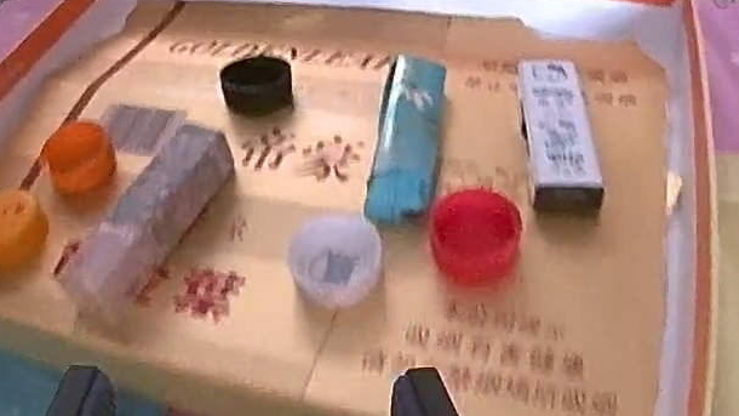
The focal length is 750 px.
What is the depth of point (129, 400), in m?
0.23
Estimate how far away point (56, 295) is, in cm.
26.6
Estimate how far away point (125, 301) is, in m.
0.25
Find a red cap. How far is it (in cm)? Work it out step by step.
Position in the image: (470, 228)
Edges: (429, 237), (520, 237)
Size in pixels = 520 − 429 = 91 px
Physical size ≈ 3.0 cm
Depth = focal length × physical size / size in pixels = 750 × 3.0 / 91 = 24.7 cm
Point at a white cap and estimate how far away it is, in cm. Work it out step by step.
Position in the image: (336, 250)
Edges: (287, 261), (382, 261)
Size in pixels = 382 − 287 = 95 px
Physical size ≈ 3.0 cm
Depth = focal length × physical size / size in pixels = 750 × 3.0 / 95 = 23.7 cm
